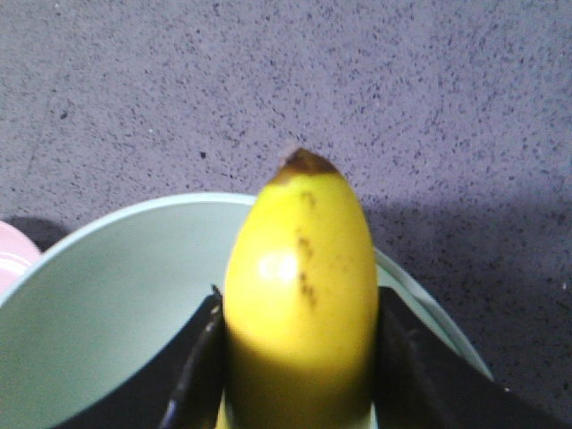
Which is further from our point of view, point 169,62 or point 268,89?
point 169,62

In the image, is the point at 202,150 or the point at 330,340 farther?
the point at 202,150

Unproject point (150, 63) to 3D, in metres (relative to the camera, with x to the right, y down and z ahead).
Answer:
(-0.104, -0.107, 0.331)

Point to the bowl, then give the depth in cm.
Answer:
(106, 303), 18.3 cm

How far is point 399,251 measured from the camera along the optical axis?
22.4cm

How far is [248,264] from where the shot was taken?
9.4 centimetres

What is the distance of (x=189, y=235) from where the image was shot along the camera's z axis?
167 mm

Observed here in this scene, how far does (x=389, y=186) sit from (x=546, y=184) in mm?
74

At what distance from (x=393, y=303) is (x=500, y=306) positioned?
122 mm

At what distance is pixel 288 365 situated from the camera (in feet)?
0.290

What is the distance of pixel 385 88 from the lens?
0.261m

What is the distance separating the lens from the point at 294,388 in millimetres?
89

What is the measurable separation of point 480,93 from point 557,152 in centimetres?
5.0

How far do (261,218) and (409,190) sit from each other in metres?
0.154

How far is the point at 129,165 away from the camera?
30.1 centimetres

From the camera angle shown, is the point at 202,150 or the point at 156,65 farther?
the point at 156,65

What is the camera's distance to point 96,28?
36.7 cm

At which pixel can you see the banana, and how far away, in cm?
(303, 285), 8.7 cm

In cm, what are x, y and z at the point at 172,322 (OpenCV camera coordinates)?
(-5.3, 5.3, 19.8)
